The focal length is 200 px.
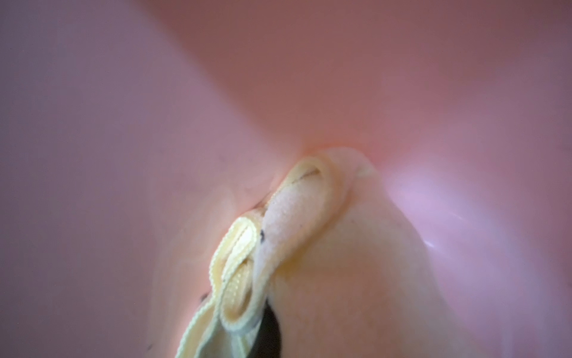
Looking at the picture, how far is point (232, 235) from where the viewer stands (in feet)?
0.34

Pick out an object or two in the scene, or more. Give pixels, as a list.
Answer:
- cloth (290, 223)

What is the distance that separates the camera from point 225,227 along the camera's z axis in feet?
0.35

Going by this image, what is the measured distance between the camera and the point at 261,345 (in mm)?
63

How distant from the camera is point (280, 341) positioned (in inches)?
2.47
